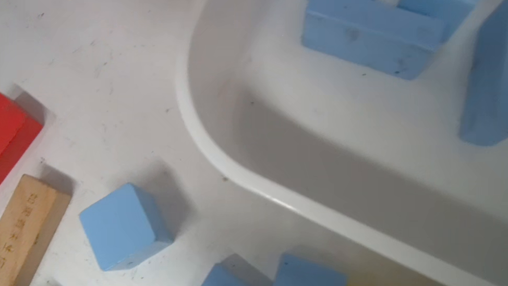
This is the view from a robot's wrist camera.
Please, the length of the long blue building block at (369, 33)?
59mm
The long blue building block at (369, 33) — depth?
163mm
